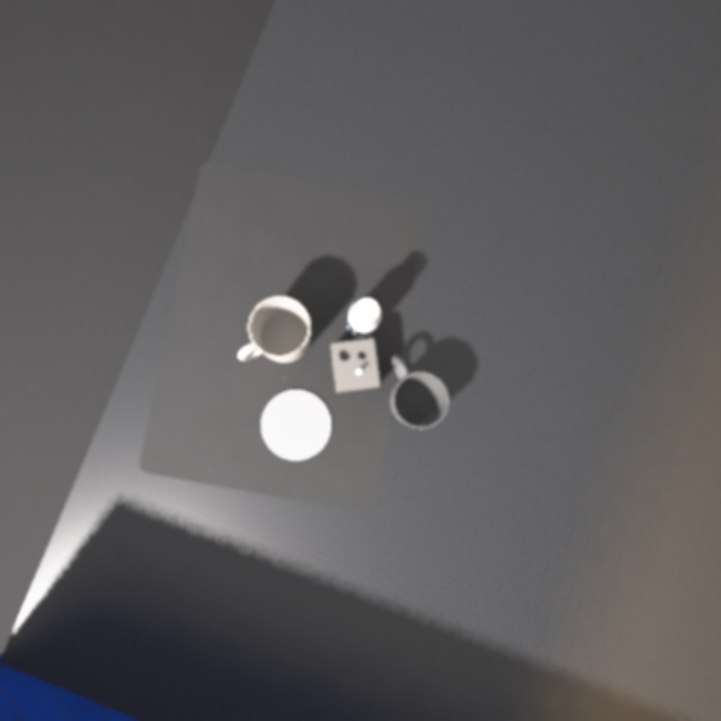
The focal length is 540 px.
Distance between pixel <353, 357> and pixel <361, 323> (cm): 5.3 cm
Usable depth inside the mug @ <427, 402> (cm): 6.8 cm
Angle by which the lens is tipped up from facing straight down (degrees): 6 deg
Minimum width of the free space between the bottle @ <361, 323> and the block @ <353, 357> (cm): 1.0 cm
